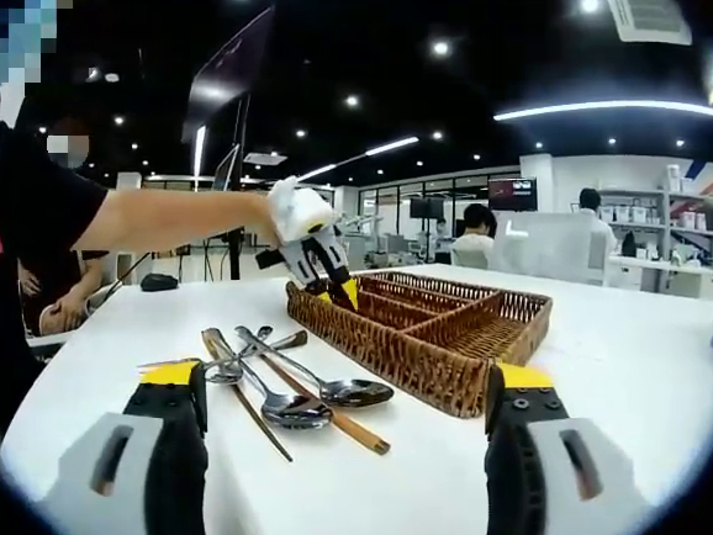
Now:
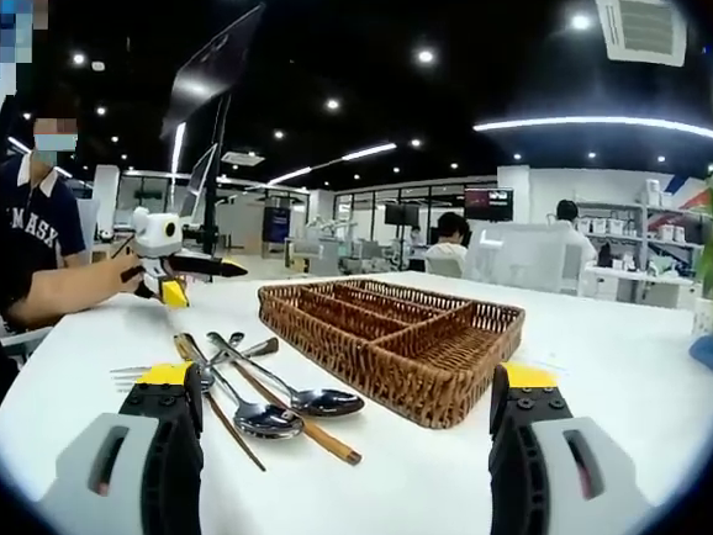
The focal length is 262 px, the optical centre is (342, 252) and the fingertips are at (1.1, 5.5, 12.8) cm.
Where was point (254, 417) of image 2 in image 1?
[282, 408]
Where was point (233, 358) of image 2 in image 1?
[262, 351]
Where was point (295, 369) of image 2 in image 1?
[324, 360]
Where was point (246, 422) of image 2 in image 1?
[274, 413]
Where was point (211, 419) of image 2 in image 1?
[239, 412]
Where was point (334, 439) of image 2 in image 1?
[363, 429]
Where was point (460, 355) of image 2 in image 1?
[489, 344]
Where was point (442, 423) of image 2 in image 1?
[471, 412]
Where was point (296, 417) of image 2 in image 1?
[325, 407]
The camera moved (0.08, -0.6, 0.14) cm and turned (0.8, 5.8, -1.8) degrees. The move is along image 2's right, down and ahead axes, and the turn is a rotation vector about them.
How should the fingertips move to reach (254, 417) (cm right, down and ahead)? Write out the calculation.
Match in image 1: (282, 408)
Lens distortion: too large to triangulate
Estimated depth ≈ 15.5 cm
Right of the camera ≈ -6.4 cm
Down from the camera ≈ 12.1 cm
From the fingertips = (right, down, depth) - fingertips = (-6.4, 12.1, 15.5) - (1.1, 5.5, 12.8) = (-7.5, 6.6, 2.7) cm
Is that point where the fingertips would close? no
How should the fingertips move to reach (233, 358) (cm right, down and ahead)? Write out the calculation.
Match in image 1: (262, 351)
Lens distortion: too large to triangulate
Estimated depth ≈ 24.9 cm
Right of the camera ≈ -11.8 cm
Down from the camera ≈ 11.5 cm
From the fingertips = (right, down, depth) - fingertips = (-11.8, 11.5, 24.9) - (1.1, 5.5, 12.8) = (-12.9, 6.0, 12.1) cm
Is that point where the fingertips would close? no
